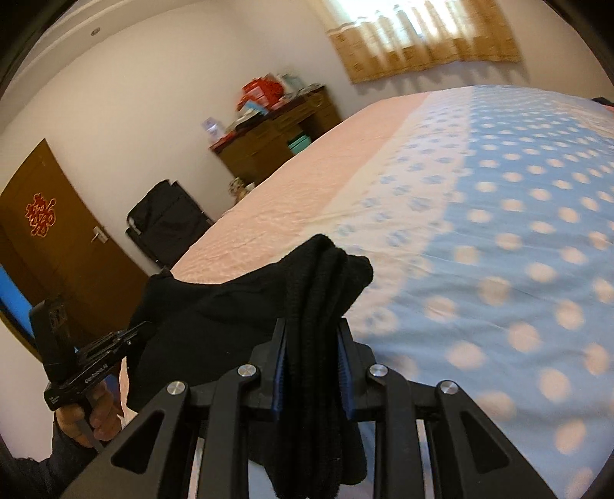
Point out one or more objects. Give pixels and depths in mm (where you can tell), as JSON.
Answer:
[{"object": "pants", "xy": [215, 322]}, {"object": "black bag", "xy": [165, 218], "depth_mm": 1579}, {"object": "brown door", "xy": [49, 246]}]

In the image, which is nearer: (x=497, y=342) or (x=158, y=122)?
(x=497, y=342)

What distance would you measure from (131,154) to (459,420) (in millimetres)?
2246

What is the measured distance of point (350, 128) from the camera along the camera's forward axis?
0.763 metres

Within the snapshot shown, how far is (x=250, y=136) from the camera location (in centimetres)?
152.3

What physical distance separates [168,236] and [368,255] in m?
1.776

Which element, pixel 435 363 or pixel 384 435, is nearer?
pixel 384 435

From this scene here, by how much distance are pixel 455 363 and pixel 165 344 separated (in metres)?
0.273

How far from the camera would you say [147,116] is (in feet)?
4.456

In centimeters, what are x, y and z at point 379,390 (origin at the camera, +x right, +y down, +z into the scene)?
(2.3, 4.3, 6.9)

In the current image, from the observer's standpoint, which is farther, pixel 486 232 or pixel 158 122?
pixel 158 122

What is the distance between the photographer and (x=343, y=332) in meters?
0.103

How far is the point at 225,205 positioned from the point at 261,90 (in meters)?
1.175

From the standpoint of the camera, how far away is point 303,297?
0.117m

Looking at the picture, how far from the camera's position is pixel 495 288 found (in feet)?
0.538

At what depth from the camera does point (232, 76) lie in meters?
1.707

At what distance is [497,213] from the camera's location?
0.692 feet

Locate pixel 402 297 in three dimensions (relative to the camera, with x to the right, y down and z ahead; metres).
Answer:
(0.089, 0.033, 0.214)
